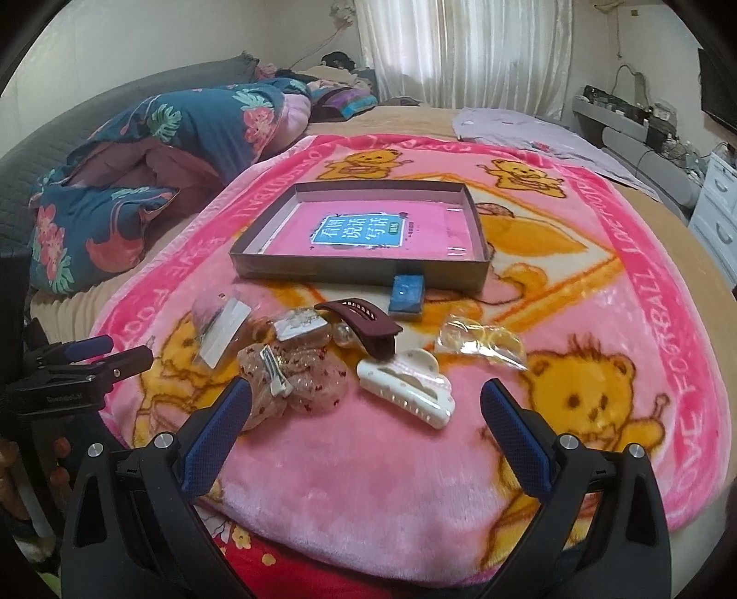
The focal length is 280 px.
Question: Work out how far the shallow grey cardboard box at (359, 270) is from the camera's viewpoint.
Answer: ~29.5 cm.

Question: Depth estimate for the small blue block at (408, 290), please.
Answer: ~26.6 cm.

Question: Camera distance of the fluffy pink blanket at (576, 258)?
Answer: ~31.5 cm.

Question: What's the distance to the maroon hair clip at (364, 323) from the camera position?
Answer: ~20.6 cm.

Question: How far into the scene is pixel (137, 380), counting from the camera?
Answer: ~24.8 cm.

Question: Guess how far pixel (129, 355) is from the lens.
Answer: ~14.2 cm.

Question: Work out how far pixel (326, 140) is from the camera's viewpoint.
Answer: ~73.8 cm.

